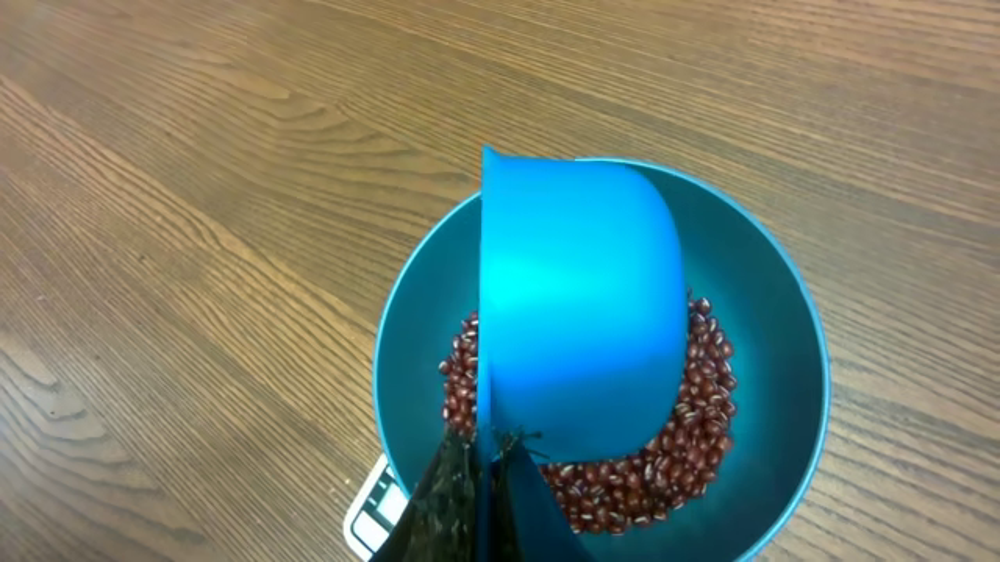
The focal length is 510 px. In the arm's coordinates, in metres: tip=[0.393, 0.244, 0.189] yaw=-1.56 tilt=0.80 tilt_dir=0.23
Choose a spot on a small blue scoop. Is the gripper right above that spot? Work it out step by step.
Small blue scoop: at (578, 295)
Where the gripper would land: (563, 463)
Gap right in the picture ~ 0.017 m
Gap up in the picture ~ 0.033 m
Picture right, in the arm's axes = (cos(yaw), sin(yaw)) = (cos(-1.56), sin(-1.56)) = (0.011, -1.000)
Picture up, in the arm's axes = (-sin(yaw), cos(yaw)) = (1.000, 0.011)
Move = gap right * picture right + gap up * picture up = 0.017 * (0.011, -1.000) + 0.033 * (1.000, 0.011) = (0.033, -0.017) m
Goal = tip + move = (0.393, 0.244) + (0.033, -0.017) = (0.426, 0.227) m
Length of the move = sqrt(0.033**2 + (-0.017)**2) = 0.037 m
Lined up (within 0.02 m)? 0.037 >= 0.02, so no
